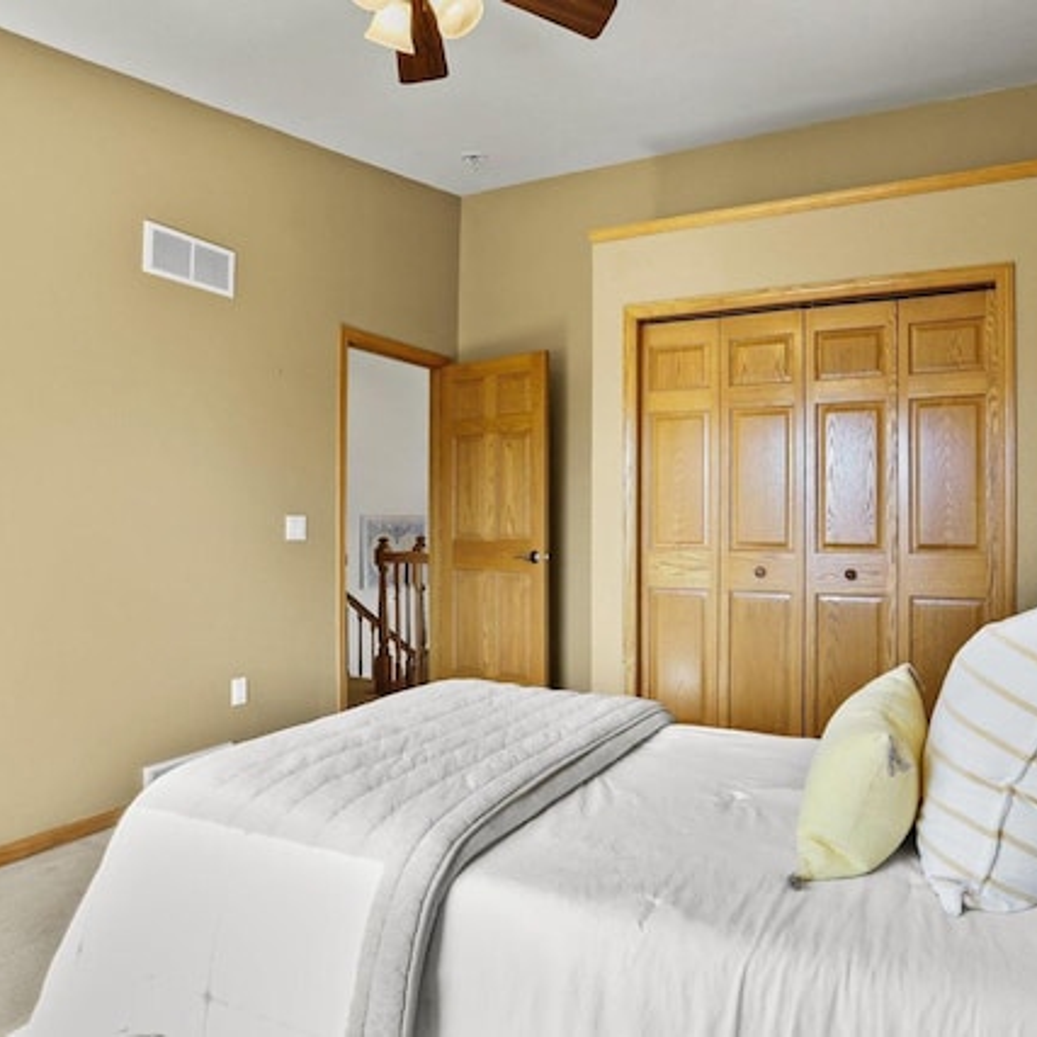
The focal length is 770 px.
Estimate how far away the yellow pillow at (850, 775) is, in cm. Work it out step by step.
Edge pixels: (884, 672), (847, 879)
Actual size ≈ 32.7 cm
Apparent size = √((884 − 847)² + (879 − 672)²) = 210 px
Depth = focal length × actual size ÷ apparent size = 770 × 32.7 ÷ 210 = 119.9 cm
